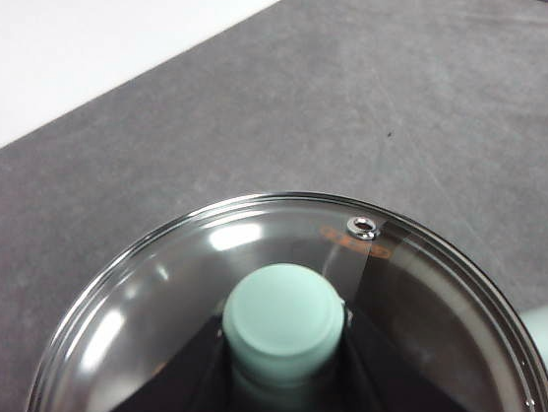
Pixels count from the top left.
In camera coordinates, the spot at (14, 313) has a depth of 32.8 cm.
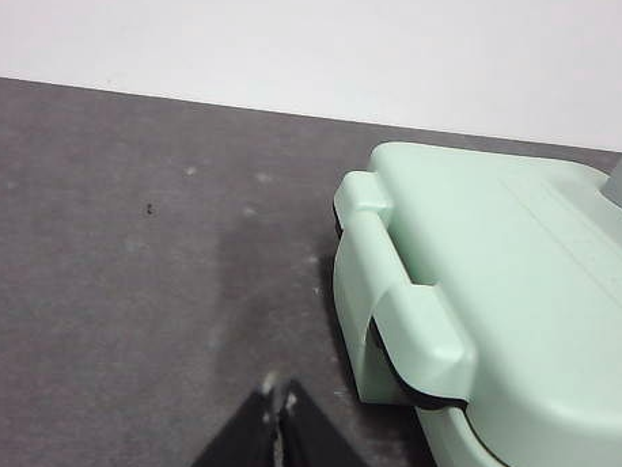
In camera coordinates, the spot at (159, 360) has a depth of 30.7 cm.
